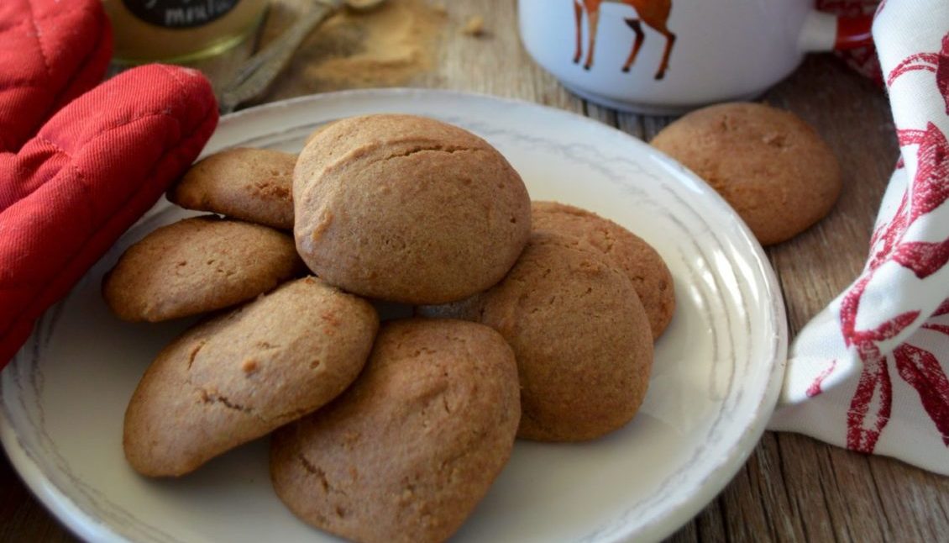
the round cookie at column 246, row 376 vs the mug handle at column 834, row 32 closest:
The round cookie
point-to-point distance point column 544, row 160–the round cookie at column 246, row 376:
15.9cm
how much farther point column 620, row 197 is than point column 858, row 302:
8.4cm
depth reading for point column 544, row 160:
47.3cm
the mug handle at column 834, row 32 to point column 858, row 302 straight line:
16.7cm
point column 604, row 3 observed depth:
49.2cm
